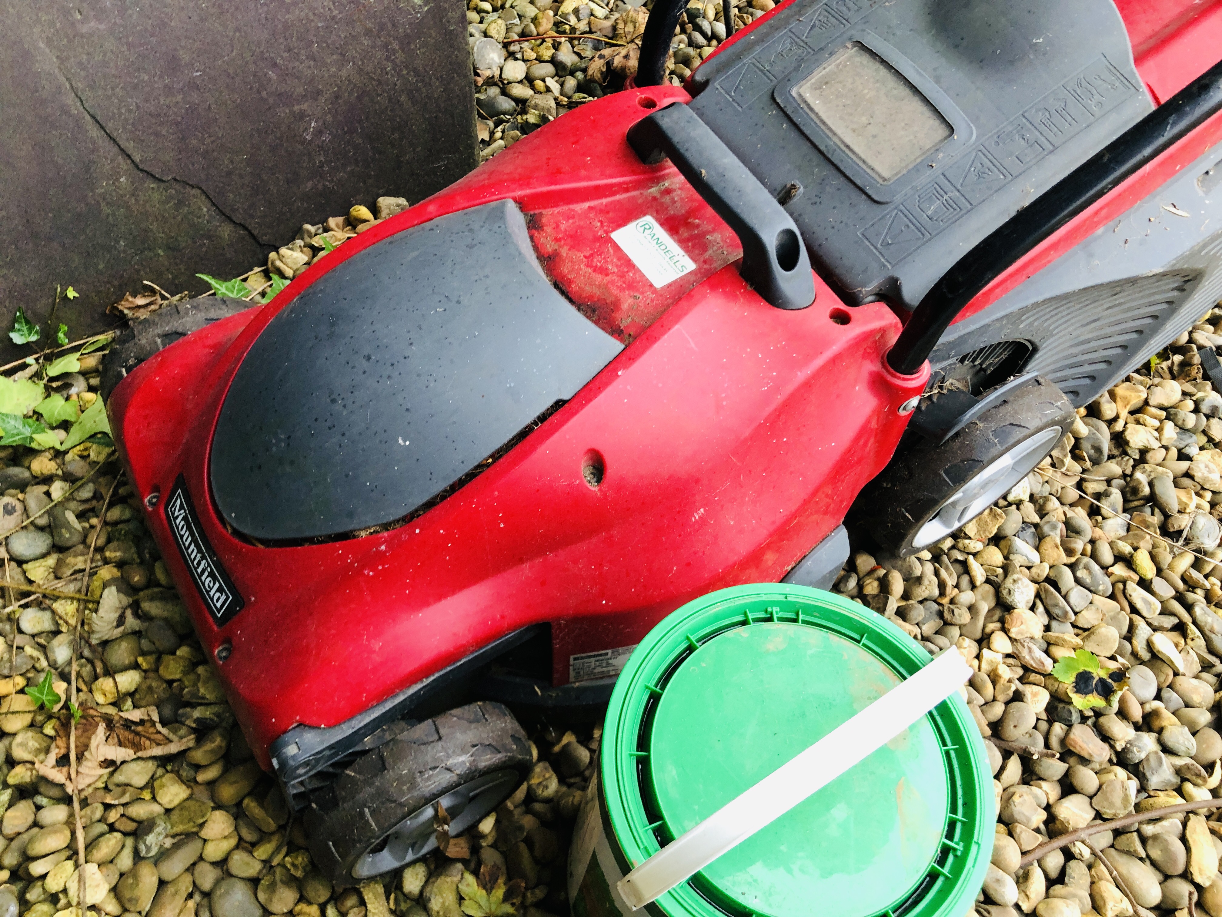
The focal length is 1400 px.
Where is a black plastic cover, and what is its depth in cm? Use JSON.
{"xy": [397, 377], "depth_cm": 83.6}
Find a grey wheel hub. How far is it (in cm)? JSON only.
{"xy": [423, 819], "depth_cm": 90.2}
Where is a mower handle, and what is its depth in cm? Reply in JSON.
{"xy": [733, 203], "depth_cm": 84.0}
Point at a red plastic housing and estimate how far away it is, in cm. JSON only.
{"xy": [532, 522], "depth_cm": 82.9}
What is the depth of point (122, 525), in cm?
107.8
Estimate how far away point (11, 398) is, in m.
1.12
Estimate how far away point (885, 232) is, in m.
0.89
